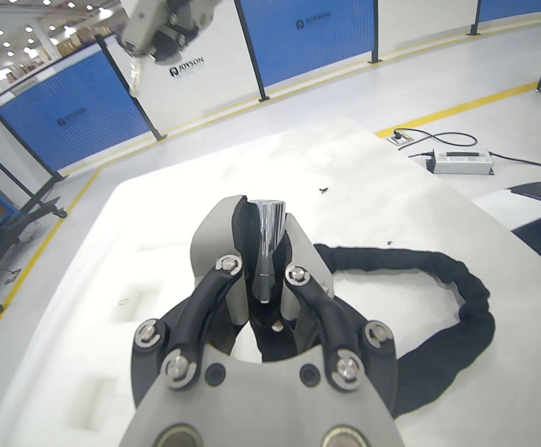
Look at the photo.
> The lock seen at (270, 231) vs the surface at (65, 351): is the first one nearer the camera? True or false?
True.
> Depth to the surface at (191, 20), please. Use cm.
Approx. 21.2 centimeters.
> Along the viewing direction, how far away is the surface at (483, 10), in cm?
Approx. 231.8 centimeters.
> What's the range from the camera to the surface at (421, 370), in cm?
Approx. 15.1 centimeters.
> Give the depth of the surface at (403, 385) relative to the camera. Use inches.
Approx. 5.8 inches.
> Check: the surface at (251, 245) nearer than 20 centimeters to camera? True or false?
True.
